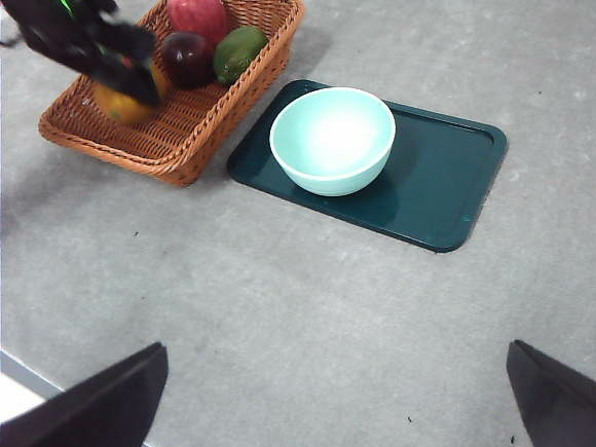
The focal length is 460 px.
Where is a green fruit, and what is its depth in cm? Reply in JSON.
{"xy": [243, 43], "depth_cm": 51.9}
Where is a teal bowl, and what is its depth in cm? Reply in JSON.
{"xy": [332, 138], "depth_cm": 48.7}
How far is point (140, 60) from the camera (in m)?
0.440
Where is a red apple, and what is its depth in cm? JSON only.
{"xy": [203, 17], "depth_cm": 54.9}
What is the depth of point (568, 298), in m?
0.387
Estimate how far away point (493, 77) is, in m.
0.535
